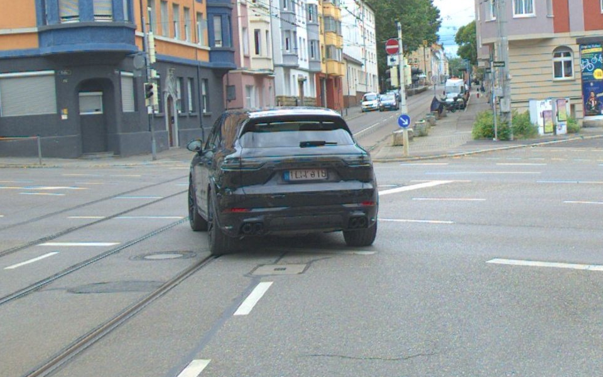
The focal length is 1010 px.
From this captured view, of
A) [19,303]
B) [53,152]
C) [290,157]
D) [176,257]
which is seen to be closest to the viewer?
[19,303]

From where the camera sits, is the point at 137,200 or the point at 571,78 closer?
the point at 137,200

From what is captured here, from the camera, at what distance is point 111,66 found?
1714 inches

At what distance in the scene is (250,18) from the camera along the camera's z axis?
69871 millimetres

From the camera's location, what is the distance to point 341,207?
11.1 metres

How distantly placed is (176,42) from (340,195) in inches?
1677

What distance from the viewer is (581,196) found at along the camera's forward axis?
17.2 metres

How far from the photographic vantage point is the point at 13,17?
4334cm

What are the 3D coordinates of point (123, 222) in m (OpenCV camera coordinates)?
(-2.87, 0.51, 17.00)

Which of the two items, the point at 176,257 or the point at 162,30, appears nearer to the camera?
the point at 176,257

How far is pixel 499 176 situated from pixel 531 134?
18570 millimetres

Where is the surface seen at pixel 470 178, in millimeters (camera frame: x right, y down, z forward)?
(3700, -196, 22039)

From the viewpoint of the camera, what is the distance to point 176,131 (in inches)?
2059

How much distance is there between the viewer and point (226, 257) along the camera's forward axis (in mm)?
12017

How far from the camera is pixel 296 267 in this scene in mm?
10794

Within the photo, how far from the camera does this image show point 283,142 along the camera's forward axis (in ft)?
36.6

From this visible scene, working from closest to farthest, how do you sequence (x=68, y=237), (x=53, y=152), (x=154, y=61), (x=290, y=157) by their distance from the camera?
(x=290, y=157), (x=68, y=237), (x=53, y=152), (x=154, y=61)

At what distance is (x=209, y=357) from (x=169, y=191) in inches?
632

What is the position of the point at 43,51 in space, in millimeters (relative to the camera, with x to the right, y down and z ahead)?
(-10591, -5415, 43174)

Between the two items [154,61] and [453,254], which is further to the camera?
[154,61]

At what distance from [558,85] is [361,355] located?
47853 millimetres

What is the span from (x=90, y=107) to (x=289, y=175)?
114 ft

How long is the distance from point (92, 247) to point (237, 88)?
53508mm
